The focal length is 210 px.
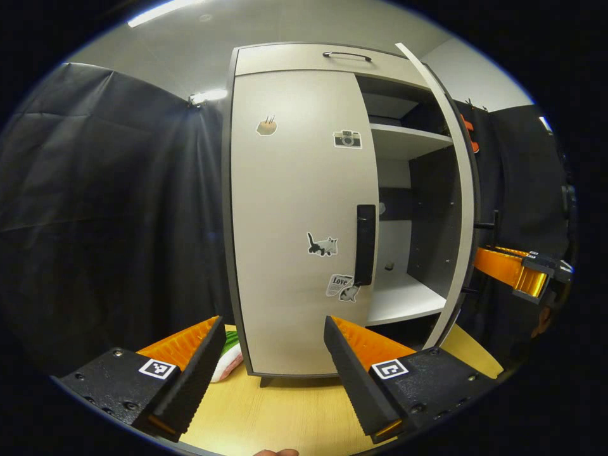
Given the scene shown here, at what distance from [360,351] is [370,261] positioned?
8.70 inches

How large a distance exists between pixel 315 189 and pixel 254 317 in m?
0.306

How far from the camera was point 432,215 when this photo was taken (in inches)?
20.29

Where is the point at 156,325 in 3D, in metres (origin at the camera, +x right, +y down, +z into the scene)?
(-0.618, 0.485, 0.606)

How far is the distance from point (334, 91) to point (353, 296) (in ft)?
1.449

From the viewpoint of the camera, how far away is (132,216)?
56.3 cm

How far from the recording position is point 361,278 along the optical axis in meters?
0.311

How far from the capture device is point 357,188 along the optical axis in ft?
1.071

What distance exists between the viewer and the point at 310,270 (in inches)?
13.71

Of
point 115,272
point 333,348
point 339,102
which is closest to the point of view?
point 333,348

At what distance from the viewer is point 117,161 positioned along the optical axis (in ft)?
1.528

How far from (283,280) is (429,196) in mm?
496

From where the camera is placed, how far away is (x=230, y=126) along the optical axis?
0.310m

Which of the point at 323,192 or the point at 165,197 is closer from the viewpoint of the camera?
the point at 323,192

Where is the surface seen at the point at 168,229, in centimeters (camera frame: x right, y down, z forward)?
(-61.0, 0.6, 76.7)

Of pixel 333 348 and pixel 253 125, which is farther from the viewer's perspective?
pixel 253 125

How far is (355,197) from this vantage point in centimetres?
32.9

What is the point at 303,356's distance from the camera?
38.9 cm

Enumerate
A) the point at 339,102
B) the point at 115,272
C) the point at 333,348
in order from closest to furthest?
the point at 333,348 < the point at 339,102 < the point at 115,272

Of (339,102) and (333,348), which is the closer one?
(333,348)

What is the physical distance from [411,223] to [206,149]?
1122 millimetres

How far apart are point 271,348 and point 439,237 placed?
1.775 feet

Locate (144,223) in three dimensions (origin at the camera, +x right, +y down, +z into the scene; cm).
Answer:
(-63.4, -2.2, 62.5)
